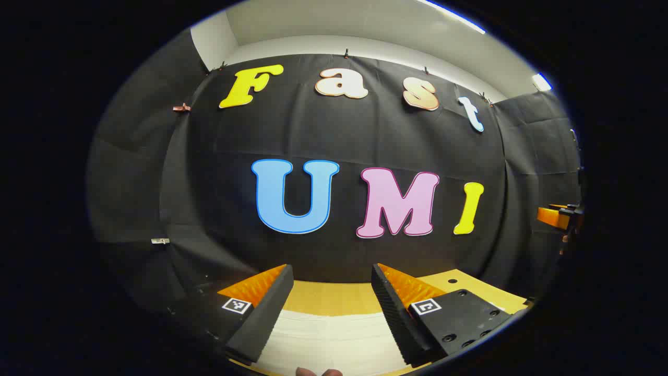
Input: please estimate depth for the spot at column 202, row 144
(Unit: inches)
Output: Roughly 21.9 inches from the viewpoint.
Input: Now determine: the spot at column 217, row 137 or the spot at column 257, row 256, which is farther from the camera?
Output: The spot at column 257, row 256 is farther.
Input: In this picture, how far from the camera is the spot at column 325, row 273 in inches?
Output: The spot at column 325, row 273 sits about 26.4 inches away.
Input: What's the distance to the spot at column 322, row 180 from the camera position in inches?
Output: Somewhere near 23.1 inches.
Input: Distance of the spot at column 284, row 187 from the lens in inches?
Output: It's 23.3 inches away.
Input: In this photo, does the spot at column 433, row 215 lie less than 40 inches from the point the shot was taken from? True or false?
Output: true
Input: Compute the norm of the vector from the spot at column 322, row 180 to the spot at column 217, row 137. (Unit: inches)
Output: roughly 19.9 inches
